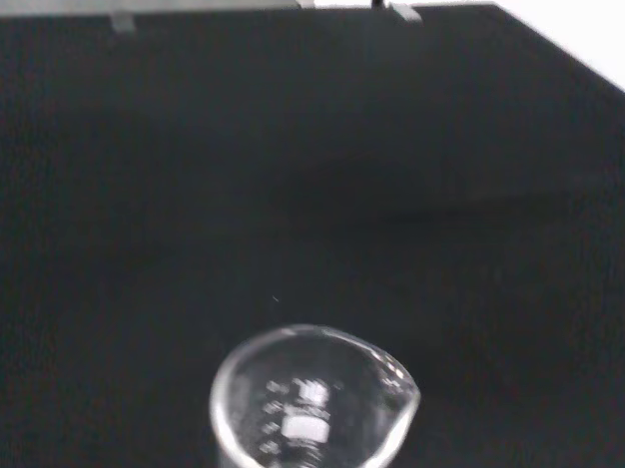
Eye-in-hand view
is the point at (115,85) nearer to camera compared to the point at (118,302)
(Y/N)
N
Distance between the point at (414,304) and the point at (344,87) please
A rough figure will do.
As the crow flies, the point at (414,304) to the point at (344,87) is 24cm.
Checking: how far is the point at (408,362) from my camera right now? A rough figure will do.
The point at (408,362) is at a depth of 28cm.
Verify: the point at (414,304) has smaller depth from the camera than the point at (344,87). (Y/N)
Y
